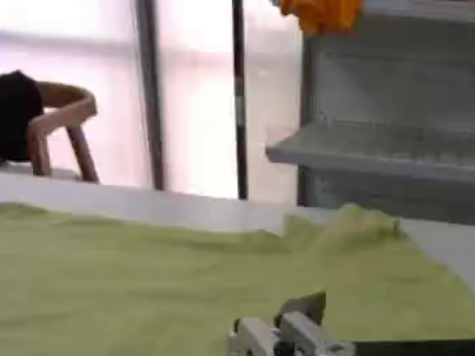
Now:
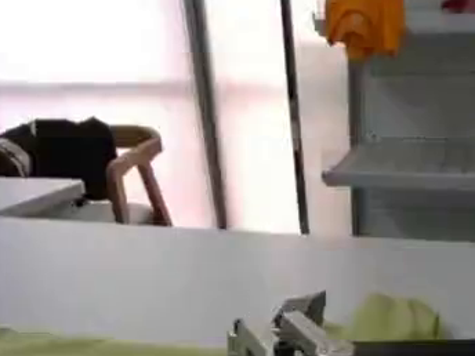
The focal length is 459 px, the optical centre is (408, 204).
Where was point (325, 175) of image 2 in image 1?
[269, 151]
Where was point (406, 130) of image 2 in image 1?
[357, 113]
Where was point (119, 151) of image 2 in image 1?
[45, 109]
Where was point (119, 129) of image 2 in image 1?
[47, 86]
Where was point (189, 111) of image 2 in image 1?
[129, 73]
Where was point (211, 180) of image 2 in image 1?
[149, 149]
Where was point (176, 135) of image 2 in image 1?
[112, 98]
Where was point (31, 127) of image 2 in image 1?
out of view
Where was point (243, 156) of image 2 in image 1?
[186, 127]
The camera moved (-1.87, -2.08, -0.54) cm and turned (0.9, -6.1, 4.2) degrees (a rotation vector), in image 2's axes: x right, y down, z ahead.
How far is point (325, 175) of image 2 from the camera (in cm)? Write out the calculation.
Match in image 1: (269, 151)
Lens distortion: small
With the camera's turn undone = (269, 151) rotated by (-0.9, 6.1, -4.2) degrees = (318, 168)
Disparity in x = 318 - 325 = -7 px, too small to triangulate
Estimated depth ~ 115.8 cm
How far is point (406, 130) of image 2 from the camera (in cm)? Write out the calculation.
Match in image 1: (357, 113)
Lens distortion: small
With the camera's turn undone = (357, 113) rotated by (-0.9, 6.1, -4.2) degrees = (400, 123)
Disparity in y = 123 - 130 = -7 px, too small to triangulate
Estimated depth ~ 146.7 cm
